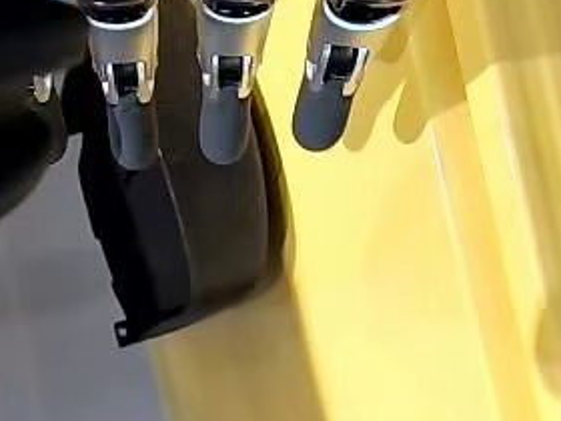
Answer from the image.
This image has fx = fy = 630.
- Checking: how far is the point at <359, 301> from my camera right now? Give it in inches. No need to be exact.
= 8
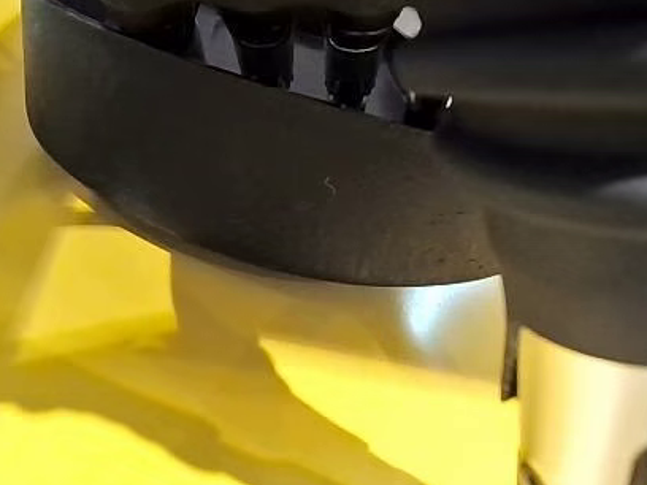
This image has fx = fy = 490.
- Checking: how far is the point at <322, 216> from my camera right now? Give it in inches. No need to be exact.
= 5
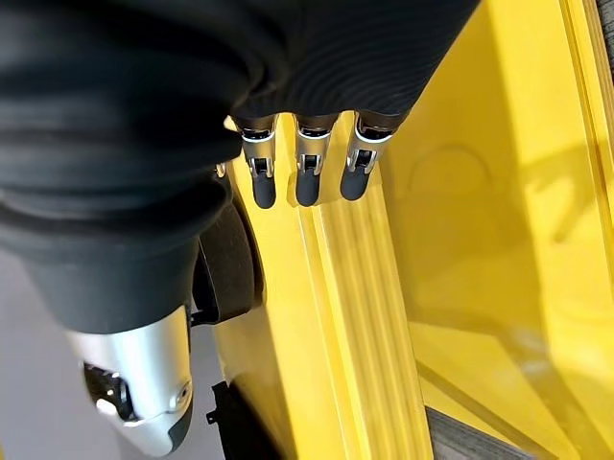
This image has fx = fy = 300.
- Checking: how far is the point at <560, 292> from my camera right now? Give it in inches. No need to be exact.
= 13
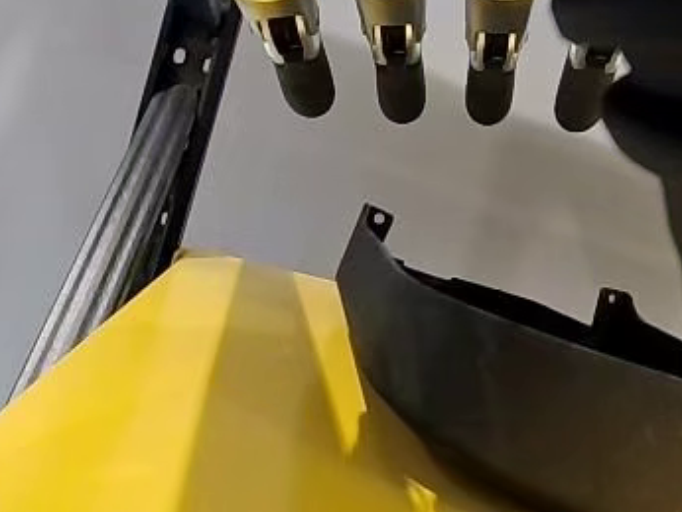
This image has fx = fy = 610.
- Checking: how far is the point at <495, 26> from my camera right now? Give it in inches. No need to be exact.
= 7
